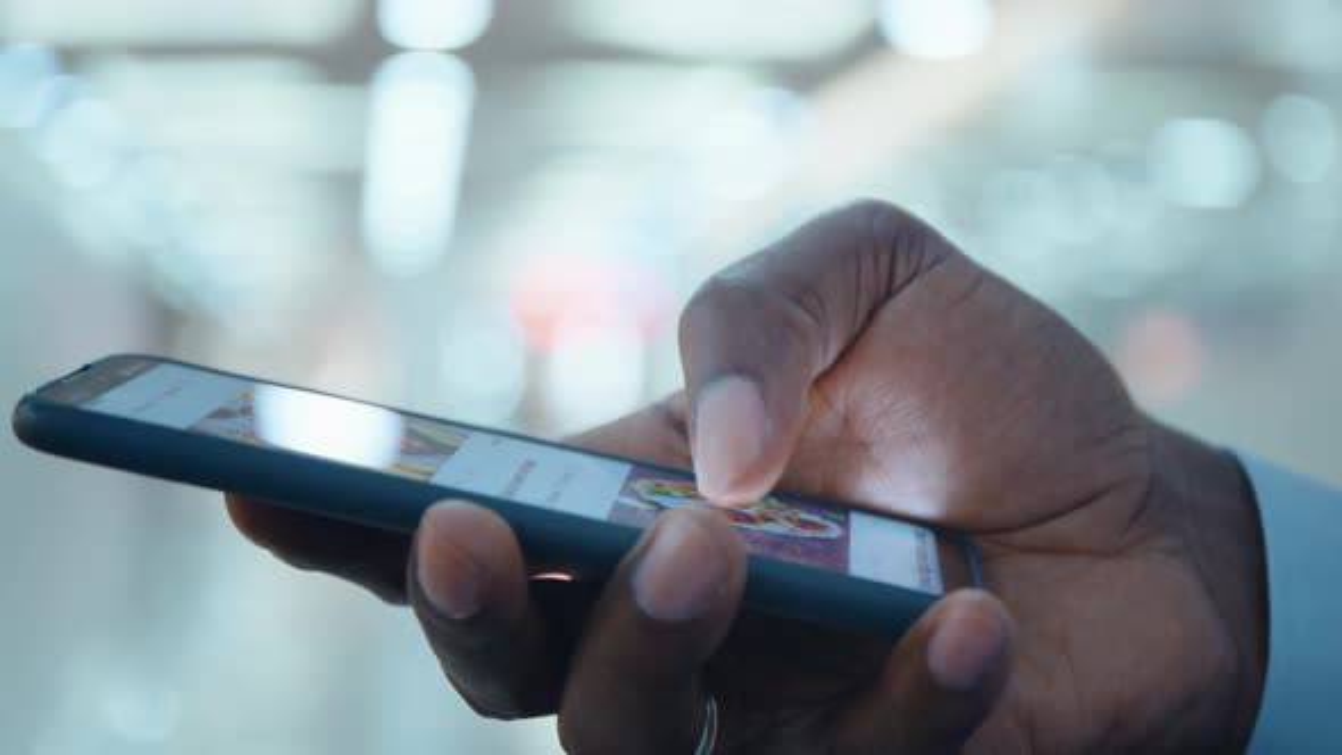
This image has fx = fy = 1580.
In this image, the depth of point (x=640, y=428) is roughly 12.1 in.
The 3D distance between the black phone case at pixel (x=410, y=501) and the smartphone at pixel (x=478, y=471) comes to 0.7 in.
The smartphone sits 9.6 in from the camera.
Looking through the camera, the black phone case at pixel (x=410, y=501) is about 9.0 in away.
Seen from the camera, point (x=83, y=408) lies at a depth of 9.1 in.
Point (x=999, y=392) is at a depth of 11.4 in.
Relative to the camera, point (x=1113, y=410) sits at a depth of 11.8 in.
